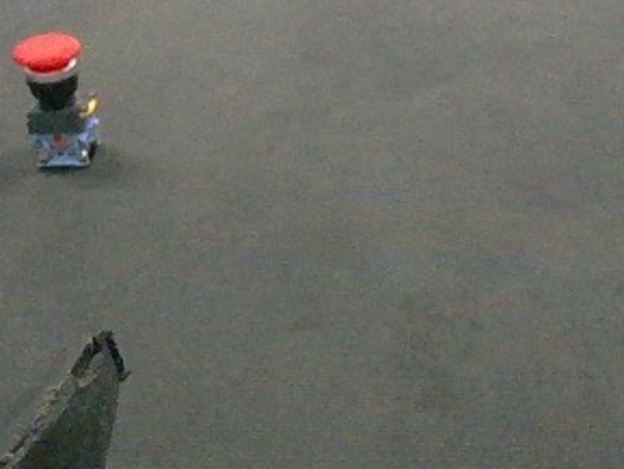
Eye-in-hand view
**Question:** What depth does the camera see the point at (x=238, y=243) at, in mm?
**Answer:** ~484 millimeters

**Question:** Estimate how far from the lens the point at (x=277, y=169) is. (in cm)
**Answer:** ~54.4 centimeters

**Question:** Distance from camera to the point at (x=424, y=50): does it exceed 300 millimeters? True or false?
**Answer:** true

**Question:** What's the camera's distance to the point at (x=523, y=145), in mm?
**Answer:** ~566 millimeters

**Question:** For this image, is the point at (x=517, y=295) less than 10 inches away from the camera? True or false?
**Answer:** false

